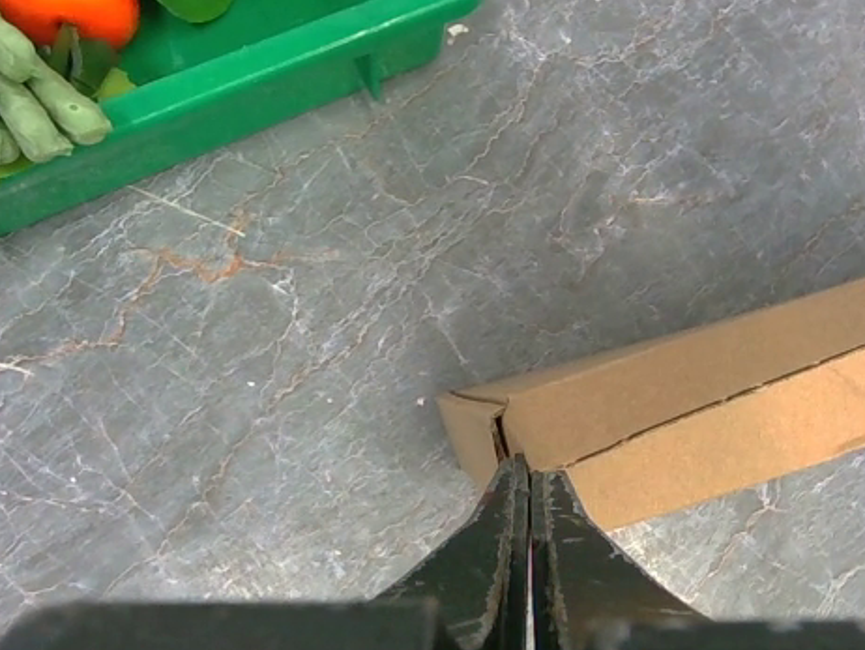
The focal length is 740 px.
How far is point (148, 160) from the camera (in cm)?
26.0
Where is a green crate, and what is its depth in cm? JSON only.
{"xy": [332, 36], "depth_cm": 23.1}
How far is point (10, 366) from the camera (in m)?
0.26
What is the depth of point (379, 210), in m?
0.29
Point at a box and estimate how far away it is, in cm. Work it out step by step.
Position in the image: (809, 373)
Edges: (783, 303), (828, 460)
Size in the image = √((828 − 783)² + (460 − 303)²) = 163 px
Real size ≈ 4.1 cm
Depth = focal length × real size / size in the image = 740 × 4.1 / 163 = 18.6 cm
